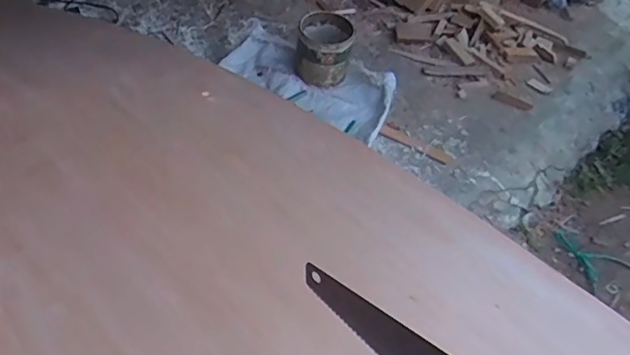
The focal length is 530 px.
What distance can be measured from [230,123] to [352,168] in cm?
27.9

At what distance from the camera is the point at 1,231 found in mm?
813

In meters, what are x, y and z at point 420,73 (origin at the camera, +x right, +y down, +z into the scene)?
(0.340, -0.345, 1.788)

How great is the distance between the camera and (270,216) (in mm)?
917

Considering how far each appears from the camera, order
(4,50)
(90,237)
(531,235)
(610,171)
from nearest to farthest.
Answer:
(90,237) < (4,50) < (531,235) < (610,171)

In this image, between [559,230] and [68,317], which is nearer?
[68,317]

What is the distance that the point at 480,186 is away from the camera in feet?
4.975

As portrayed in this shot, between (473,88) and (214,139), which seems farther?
(473,88)

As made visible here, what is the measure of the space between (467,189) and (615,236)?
1.459 feet

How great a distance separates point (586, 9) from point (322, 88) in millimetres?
1149

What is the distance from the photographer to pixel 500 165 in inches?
61.42

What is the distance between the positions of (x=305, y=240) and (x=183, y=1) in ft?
4.623

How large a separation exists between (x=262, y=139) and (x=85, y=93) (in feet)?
1.298

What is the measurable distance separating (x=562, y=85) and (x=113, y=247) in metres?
1.580

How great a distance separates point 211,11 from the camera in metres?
1.938

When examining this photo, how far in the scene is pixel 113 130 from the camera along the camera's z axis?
1.013 meters

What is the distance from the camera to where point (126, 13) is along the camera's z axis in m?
1.871

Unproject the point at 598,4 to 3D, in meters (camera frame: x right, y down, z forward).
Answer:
(1.074, -0.662, 2.145)

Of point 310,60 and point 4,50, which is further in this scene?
point 310,60

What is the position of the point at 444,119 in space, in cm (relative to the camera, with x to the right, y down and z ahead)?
(38.7, -17.5, 165.5)

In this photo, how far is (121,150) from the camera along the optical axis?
980 mm

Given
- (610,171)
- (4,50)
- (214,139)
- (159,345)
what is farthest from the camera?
(610,171)

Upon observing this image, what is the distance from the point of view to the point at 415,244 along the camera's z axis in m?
0.892
